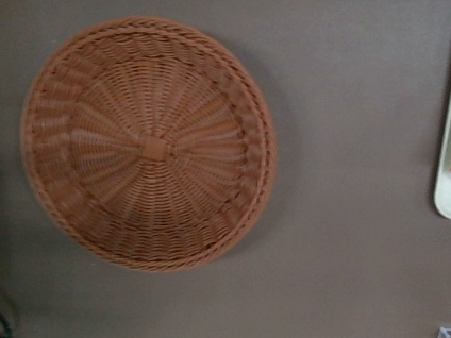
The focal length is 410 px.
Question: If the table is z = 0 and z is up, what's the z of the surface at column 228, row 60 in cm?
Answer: 5.2

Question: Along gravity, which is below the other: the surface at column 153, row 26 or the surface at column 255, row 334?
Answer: surface at column 255, row 334

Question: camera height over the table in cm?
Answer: 52.6

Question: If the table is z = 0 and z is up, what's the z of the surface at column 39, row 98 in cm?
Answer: 4.7

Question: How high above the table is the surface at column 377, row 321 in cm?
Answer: 0.0

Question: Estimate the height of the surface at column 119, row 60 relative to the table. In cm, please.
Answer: 2.2

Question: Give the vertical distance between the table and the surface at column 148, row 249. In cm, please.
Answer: 3.6

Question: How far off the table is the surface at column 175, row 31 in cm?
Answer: 4.8

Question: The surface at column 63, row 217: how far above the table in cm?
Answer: 5.2

